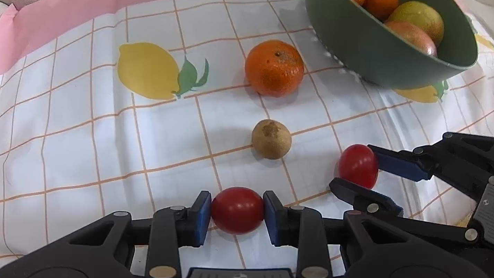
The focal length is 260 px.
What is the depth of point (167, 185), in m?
0.17
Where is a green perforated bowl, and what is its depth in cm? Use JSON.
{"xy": [351, 33], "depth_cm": 16.8}
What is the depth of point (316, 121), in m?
0.20
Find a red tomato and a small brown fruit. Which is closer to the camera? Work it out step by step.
Red tomato: pixel (237, 208), depth ≈ 13.5 cm
Small brown fruit: pixel (272, 139), depth ≈ 16.9 cm
Compare the depths: 13.5 < 16.9
Closer: red tomato
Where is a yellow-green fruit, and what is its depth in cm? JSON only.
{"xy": [415, 12], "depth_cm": 19.9}
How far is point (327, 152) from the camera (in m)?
0.19
